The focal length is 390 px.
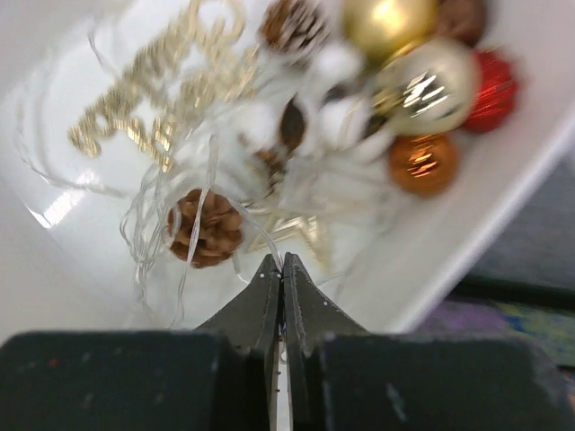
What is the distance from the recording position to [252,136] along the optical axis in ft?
0.782

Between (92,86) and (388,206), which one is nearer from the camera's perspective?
(92,86)

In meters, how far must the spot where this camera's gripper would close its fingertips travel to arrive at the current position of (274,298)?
0.052

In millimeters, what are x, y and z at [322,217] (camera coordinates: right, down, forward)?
(24, 2, 265)

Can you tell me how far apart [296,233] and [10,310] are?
163 millimetres

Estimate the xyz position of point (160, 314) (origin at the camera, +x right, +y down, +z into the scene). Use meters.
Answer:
(-0.081, 0.063, 0.245)

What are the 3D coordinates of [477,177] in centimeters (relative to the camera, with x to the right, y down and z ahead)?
(12.1, -2.4, 24.7)

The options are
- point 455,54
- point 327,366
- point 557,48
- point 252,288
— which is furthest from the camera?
point 557,48

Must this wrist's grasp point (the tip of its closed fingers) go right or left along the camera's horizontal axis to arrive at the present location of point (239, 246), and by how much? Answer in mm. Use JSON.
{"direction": "left", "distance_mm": 30}

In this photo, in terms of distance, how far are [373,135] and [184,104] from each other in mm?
122

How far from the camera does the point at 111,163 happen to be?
0.243m

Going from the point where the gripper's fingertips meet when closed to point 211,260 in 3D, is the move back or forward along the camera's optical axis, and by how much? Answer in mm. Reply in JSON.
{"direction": "forward", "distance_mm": 80}

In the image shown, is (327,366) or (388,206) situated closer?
(327,366)

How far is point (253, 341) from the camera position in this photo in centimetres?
6.9

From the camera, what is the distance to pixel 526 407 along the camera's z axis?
0.098 ft

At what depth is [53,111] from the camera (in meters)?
0.237

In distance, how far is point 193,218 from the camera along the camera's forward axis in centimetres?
22.9

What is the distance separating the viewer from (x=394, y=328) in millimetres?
196

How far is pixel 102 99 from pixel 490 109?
244 mm

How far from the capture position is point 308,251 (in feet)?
0.869

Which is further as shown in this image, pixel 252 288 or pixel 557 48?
pixel 557 48

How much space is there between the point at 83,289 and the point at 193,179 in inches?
3.76

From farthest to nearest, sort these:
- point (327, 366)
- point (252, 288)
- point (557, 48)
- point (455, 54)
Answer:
point (557, 48), point (455, 54), point (252, 288), point (327, 366)

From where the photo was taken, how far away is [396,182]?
26.5 centimetres

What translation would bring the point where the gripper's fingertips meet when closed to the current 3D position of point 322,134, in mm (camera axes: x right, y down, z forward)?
(23, -67, 87)

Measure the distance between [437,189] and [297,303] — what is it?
7.52 inches

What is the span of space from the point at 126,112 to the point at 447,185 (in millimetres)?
212
